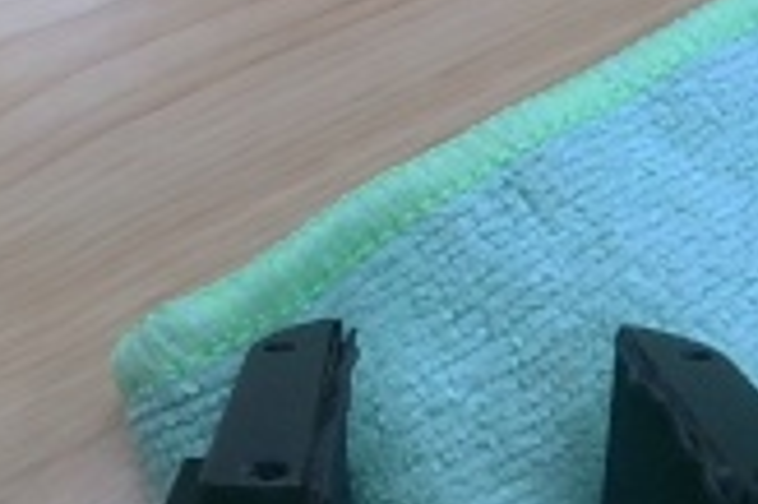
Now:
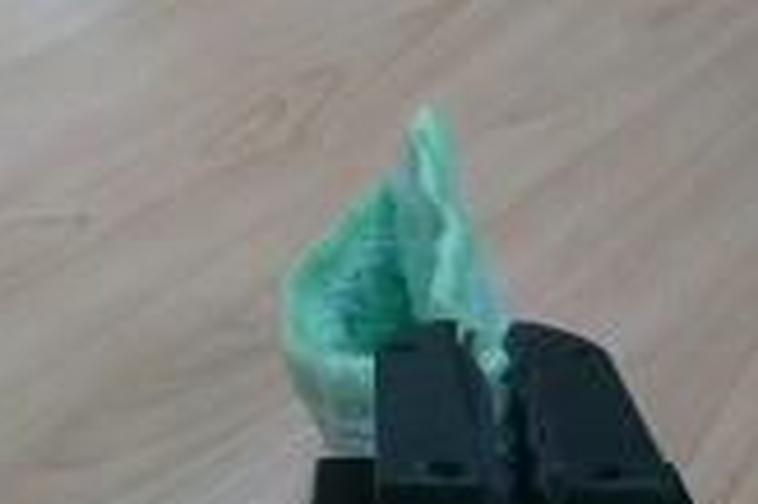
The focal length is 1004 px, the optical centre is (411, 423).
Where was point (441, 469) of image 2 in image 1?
on the gripper
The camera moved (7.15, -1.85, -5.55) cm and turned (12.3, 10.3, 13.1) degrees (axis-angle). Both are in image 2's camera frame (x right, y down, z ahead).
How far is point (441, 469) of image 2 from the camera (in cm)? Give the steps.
Match in image 1: it moves with the camera, so can't triangulate
Depth ≈ 8.7 cm
